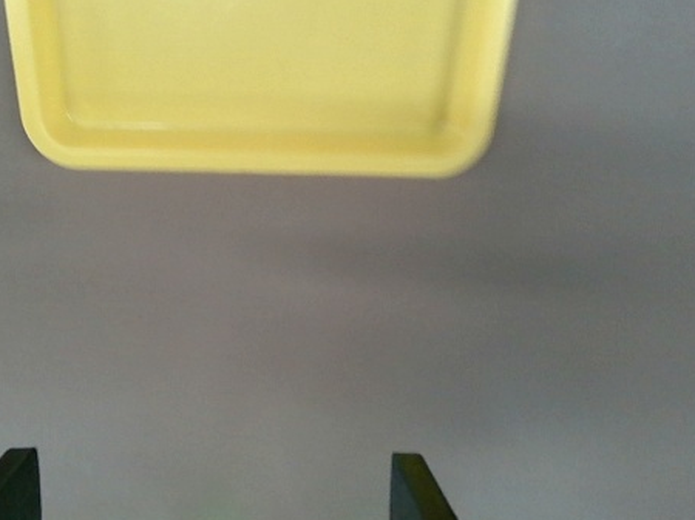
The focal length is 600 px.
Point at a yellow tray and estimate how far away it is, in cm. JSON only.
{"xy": [309, 23], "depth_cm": 42.0}
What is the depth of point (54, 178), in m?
0.470
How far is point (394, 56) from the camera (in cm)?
42.9
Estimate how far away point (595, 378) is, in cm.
55.0
